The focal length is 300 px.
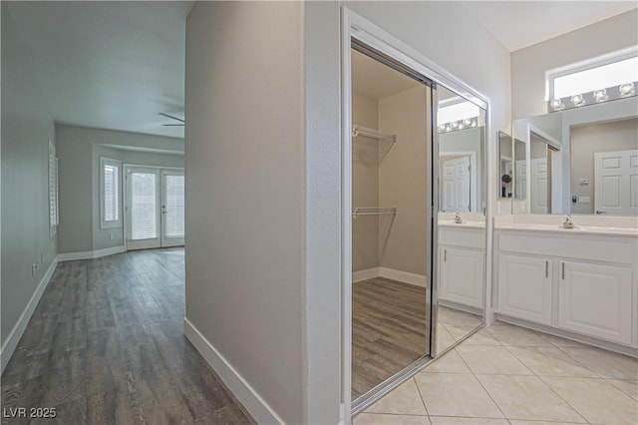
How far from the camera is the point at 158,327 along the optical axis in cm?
266

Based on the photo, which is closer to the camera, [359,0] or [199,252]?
[359,0]

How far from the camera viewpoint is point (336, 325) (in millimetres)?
1354

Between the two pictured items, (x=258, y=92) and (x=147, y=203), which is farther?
(x=147, y=203)

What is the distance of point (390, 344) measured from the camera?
2344 mm

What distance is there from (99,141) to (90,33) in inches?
164

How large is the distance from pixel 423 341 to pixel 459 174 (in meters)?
1.39

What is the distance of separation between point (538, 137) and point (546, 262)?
127 centimetres

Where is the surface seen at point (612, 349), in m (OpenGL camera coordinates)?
(2.14, -1.00, -2.22)

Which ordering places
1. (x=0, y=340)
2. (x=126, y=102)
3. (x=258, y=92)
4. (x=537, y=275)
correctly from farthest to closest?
(x=126, y=102), (x=537, y=275), (x=0, y=340), (x=258, y=92)

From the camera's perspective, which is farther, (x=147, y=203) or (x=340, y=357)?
(x=147, y=203)

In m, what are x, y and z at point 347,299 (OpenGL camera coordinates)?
(0.13, -0.41, -1.44)

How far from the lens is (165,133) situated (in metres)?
6.39

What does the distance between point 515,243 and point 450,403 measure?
5.20 feet

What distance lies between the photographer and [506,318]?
2.74 m

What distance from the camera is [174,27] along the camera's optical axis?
2588 millimetres

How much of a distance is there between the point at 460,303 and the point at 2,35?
411 cm

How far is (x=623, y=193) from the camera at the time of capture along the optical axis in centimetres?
248

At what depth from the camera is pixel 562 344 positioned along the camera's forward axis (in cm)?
233

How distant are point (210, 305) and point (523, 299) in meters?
2.53

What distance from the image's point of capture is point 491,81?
9.06ft

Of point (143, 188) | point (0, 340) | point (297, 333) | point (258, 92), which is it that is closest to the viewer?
point (297, 333)

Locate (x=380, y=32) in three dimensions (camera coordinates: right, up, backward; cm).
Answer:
(33, 96, -163)
